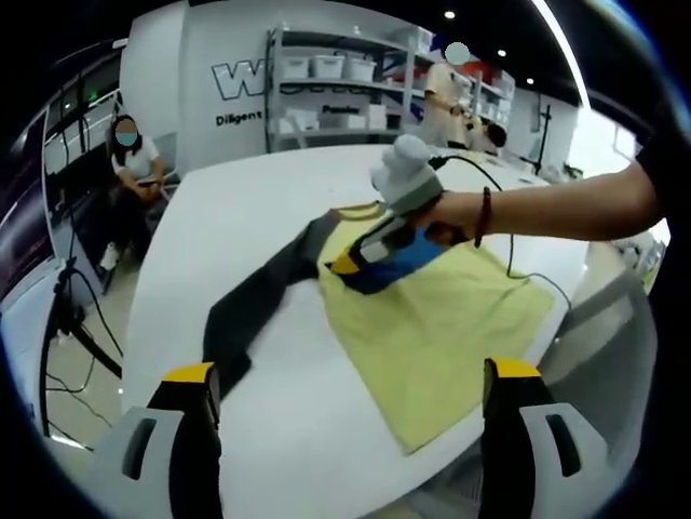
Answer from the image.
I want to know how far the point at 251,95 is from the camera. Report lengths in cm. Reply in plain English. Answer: The z-distance from the camera to the point at 251,95 is 187.1 cm.
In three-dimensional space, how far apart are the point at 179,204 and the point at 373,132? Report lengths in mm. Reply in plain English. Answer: As the crow flies, the point at 179,204 to the point at 373,132 is 2310 mm.
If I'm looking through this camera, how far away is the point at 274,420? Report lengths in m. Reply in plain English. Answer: From the viewpoint of this photo, the point at 274,420 is 0.170 m away.
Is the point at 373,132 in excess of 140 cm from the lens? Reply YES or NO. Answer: YES
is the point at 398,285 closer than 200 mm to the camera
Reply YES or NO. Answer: NO
